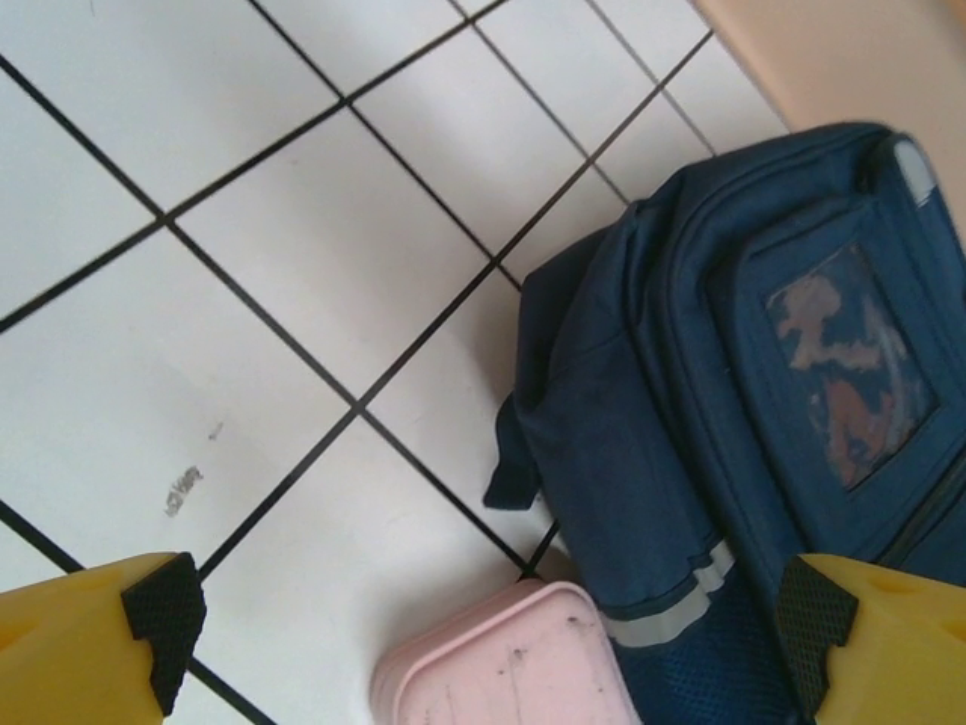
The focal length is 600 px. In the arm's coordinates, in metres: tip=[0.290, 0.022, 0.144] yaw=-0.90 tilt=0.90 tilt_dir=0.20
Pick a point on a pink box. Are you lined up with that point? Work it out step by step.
Pink box: at (506, 672)
Spot straight below the gripper: (290, 570)
Error right in the image ≈ 0.082 m
Error up in the image ≈ -0.038 m
Image right, in the arm's axes = (cos(yaw), sin(yaw)) = (cos(-0.90), sin(-0.90)) = (0.622, -0.783)
Image up, in the arm's axes = (-sin(yaw), cos(yaw)) = (0.783, 0.622)
Move = error right * image right + error up * image up = 0.082 * (0.622, -0.783) + (-0.038) * (0.783, 0.622) = (0.021, -0.088) m
Goal = tip + move = (0.290, 0.022) + (0.021, -0.088) = (0.311, -0.066) m
Length of the move = sqrt(0.021^2 + (-0.088)^2) = 0.090 m
Lined up (within 0.02 m)? 0.090 >= 0.02, so no
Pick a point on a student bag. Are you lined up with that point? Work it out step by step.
Student bag: at (710, 423)
Spot straight below the gripper: (290, 570)
Error right in the image ≈ 0.116 m
Error up in the image ≈ 0.047 m
Image right, in the arm's axes = (cos(yaw), sin(yaw)) = (cos(-0.90), sin(-0.90)) = (0.622, -0.783)
Image up, in the arm's axes = (-sin(yaw), cos(yaw)) = (0.783, 0.622)
Move = error right * image right + error up * image up = 0.116 * (0.622, -0.783) + 0.047 * (0.783, 0.622) = (0.109, -0.062) m
Goal = tip + move = (0.290, 0.022) + (0.109, -0.062) = (0.399, -0.040) m
Length of the move = sqrt(0.109^2 + (-0.062)^2) = 0.125 m
Lined up (within 0.02 m)? 0.125 >= 0.02, so no
